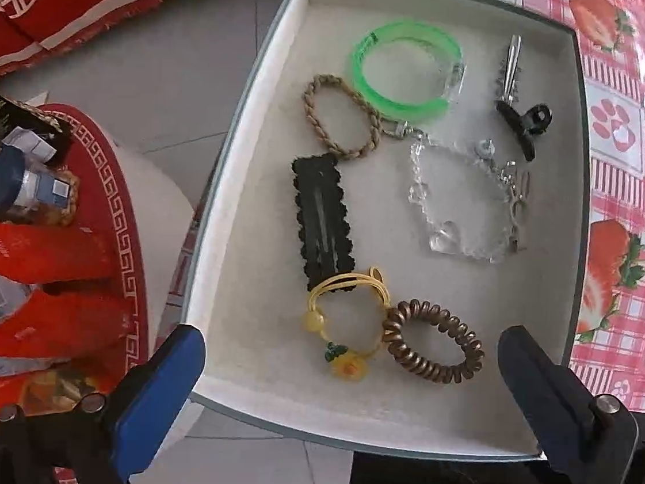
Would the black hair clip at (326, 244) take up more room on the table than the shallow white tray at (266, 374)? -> No
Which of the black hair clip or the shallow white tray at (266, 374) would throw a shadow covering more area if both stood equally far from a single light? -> The shallow white tray
